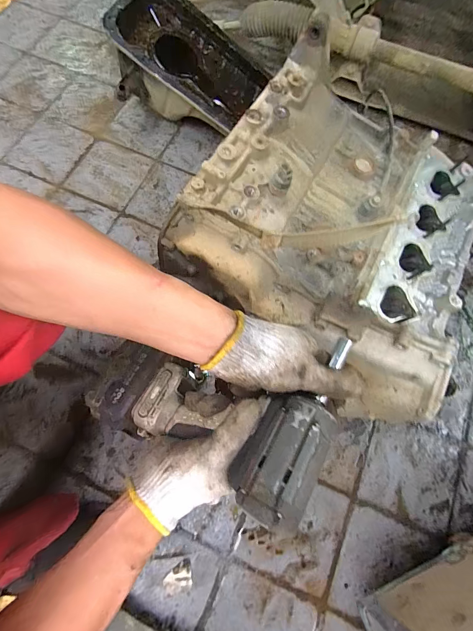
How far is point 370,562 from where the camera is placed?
49.4 cm

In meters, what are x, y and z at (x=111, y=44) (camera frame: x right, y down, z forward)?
(-0.332, -0.720, 0.836)

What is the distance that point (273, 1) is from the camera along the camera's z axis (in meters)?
0.66

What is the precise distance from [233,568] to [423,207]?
1.997 ft

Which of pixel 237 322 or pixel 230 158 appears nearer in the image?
pixel 237 322

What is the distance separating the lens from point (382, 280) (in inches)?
16.15

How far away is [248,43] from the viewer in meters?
0.80

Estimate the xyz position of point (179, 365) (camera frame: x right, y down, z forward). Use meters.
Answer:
(-0.069, 0.061, 0.391)

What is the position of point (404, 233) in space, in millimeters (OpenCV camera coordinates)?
(229, -113, 429)

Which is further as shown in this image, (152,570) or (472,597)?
(152,570)

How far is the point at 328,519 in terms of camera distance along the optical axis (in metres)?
0.52

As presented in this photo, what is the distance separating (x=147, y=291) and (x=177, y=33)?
0.71 metres

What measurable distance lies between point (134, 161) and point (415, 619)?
0.89 meters

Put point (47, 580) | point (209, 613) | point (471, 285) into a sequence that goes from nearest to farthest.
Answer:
point (47, 580)
point (209, 613)
point (471, 285)

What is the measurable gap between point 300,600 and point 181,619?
0.17m

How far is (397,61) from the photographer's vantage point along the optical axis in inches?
24.62

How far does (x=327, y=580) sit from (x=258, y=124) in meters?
0.65

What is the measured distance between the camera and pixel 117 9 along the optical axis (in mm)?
578

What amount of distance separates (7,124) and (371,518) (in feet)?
3.62

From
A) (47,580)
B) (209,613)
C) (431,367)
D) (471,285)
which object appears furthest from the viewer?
(471,285)

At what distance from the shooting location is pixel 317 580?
490 mm

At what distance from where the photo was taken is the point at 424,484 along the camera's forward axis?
526mm
